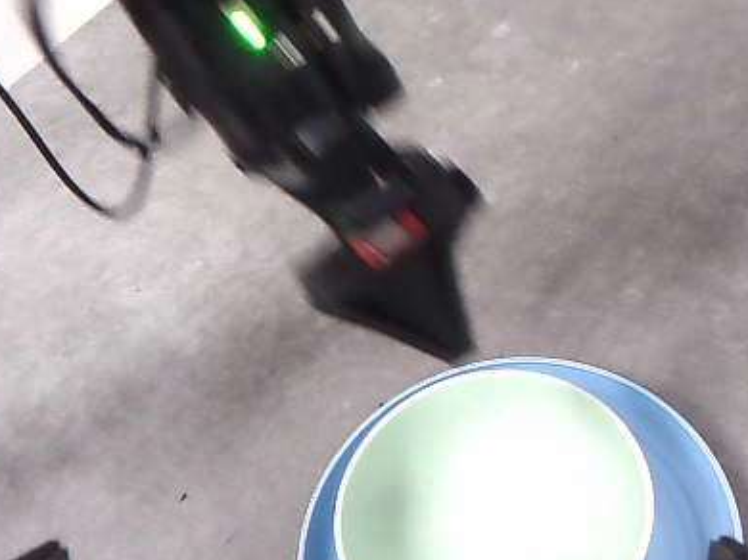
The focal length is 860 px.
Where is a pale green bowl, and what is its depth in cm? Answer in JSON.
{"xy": [493, 524], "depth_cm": 41.8}
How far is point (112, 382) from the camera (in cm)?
55.2
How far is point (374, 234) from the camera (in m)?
0.30
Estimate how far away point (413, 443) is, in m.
0.41
